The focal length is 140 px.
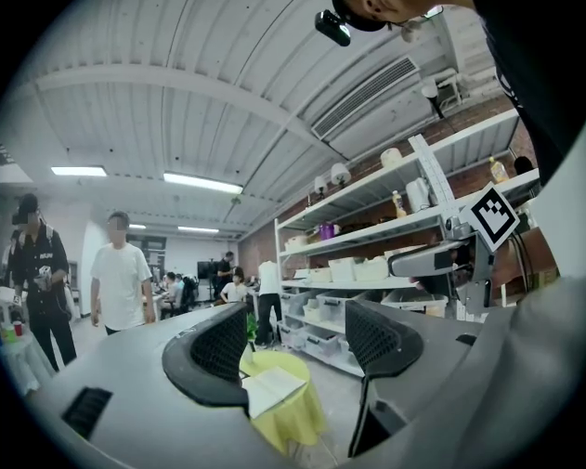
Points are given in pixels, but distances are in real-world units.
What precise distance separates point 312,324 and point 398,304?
43.68 inches

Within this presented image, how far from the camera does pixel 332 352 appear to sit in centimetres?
110.9

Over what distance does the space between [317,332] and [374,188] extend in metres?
1.61

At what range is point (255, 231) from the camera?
461.4 cm

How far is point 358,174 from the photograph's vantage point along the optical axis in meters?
1.80

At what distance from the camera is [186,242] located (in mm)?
4658

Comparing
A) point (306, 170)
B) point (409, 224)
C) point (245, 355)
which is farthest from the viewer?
point (306, 170)

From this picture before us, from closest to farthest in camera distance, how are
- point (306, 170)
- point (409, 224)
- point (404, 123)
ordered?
point (409, 224) → point (404, 123) → point (306, 170)

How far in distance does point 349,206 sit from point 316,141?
932 mm

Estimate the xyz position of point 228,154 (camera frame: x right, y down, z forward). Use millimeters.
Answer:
(-987, -1226, 1870)

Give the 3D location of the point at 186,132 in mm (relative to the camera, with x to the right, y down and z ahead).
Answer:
(-1391, -1321, 1308)

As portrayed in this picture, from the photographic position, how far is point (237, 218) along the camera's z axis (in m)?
4.45

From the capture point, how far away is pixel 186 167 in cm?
190.3

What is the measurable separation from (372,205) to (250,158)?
193.9cm

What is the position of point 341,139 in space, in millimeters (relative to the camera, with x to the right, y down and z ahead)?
(577, -1139, 1436)

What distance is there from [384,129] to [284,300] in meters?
2.49

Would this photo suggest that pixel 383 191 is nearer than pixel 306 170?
Yes

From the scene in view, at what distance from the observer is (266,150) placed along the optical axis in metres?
1.61

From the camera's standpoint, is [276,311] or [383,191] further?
[276,311]

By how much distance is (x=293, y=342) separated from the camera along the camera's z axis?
1468 millimetres

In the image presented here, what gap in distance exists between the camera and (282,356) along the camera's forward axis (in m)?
0.71

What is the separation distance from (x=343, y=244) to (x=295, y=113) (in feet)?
5.02

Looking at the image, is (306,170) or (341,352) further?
(306,170)
